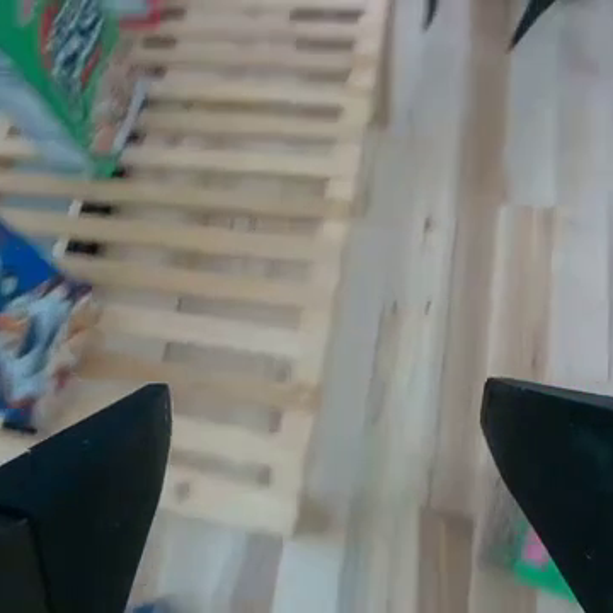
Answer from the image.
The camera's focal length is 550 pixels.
side-to-side offset of the green cereal box located at (40, 50) from fingertips
A) 12.2 cm to the right B) 12.2 cm to the left
B
Along the gripper's pointing direction, how far is the fingertip plane from the green cereal box located at (40, 50)?
A) 18.9 cm B) 12.7 cm
A
Tell me the up/down offset of the green cereal box located at (40, 50) relative to the end effector's line of sight in the wrist image.
A) 8.3 cm down B) 8.3 cm up
B
